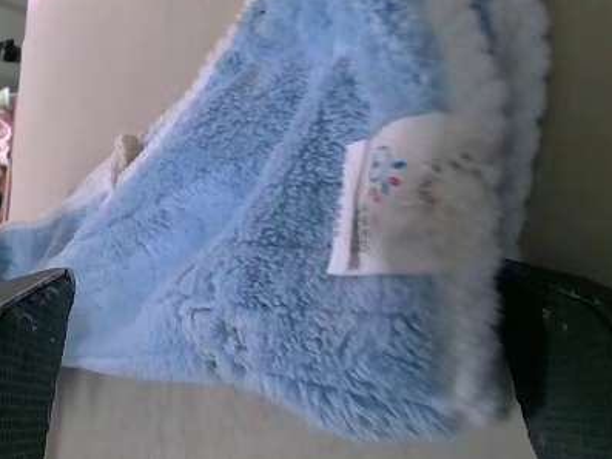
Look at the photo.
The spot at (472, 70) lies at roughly 9.2 cm from the camera.
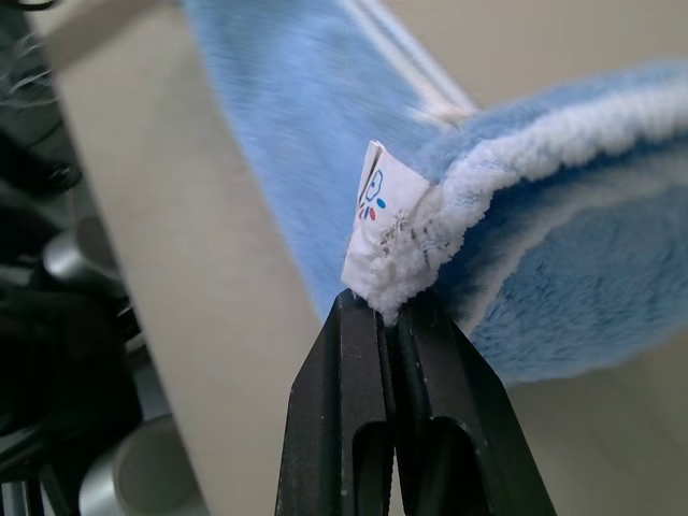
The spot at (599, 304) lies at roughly 9.8 cm from the camera.
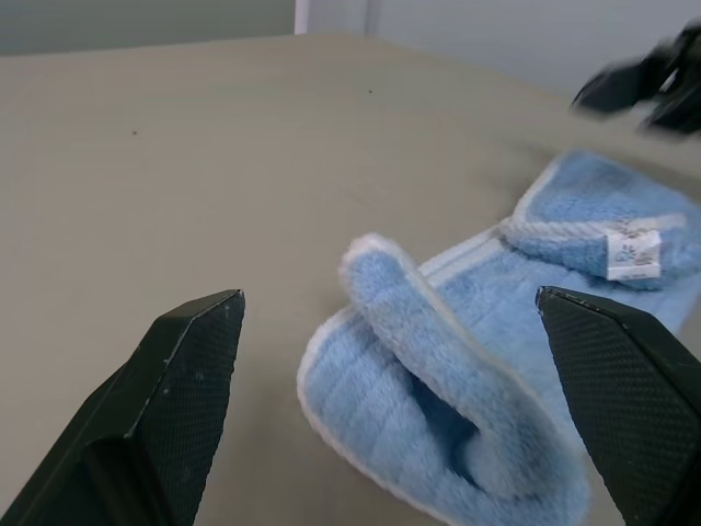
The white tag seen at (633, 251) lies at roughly 22.0 cm from the camera.
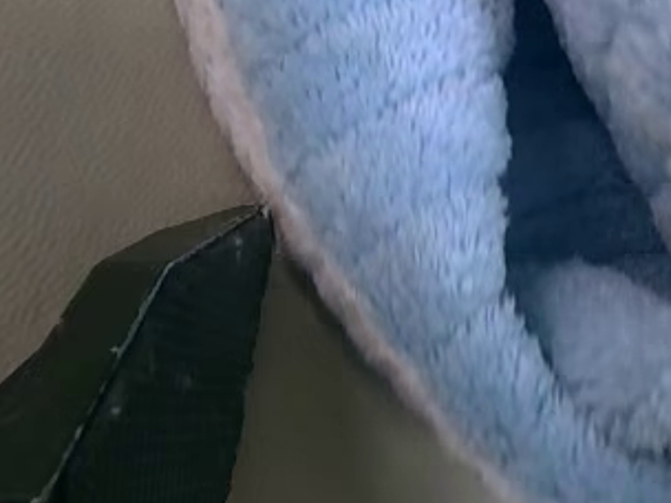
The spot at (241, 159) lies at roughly 10.9 cm from the camera.
